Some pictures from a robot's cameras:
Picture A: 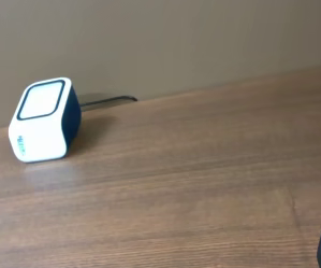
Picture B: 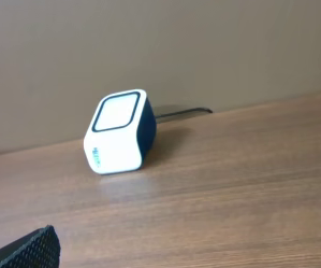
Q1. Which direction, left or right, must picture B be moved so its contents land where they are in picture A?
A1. Left

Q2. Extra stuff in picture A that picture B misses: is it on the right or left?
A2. Right

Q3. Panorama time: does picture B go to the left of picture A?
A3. Yes

